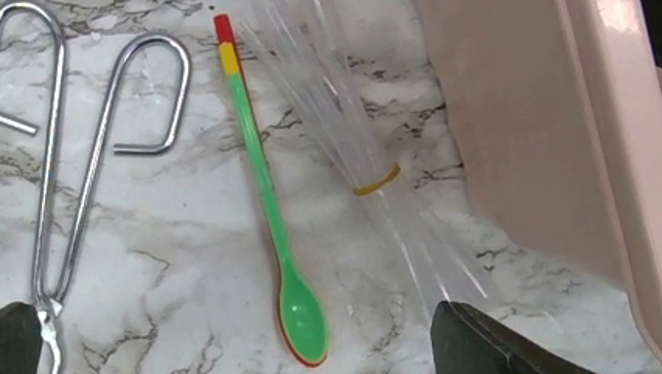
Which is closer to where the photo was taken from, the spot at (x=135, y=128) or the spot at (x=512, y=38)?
The spot at (x=512, y=38)
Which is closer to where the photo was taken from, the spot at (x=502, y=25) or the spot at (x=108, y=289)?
The spot at (x=502, y=25)
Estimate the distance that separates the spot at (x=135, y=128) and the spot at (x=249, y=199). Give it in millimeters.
Approx. 53 mm
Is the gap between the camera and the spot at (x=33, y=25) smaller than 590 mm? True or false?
True
